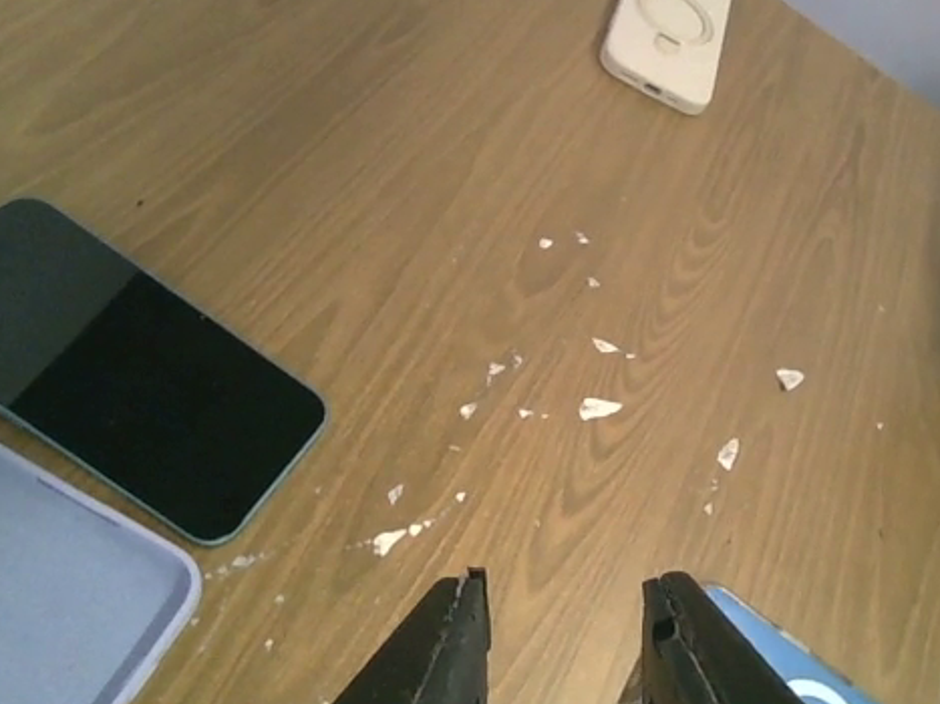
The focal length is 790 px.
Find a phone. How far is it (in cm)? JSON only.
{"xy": [41, 320], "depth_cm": 28.2}
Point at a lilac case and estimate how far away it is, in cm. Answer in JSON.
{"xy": [53, 602], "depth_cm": 24.7}
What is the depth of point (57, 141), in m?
0.325
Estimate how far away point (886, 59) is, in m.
0.677
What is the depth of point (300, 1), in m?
0.416
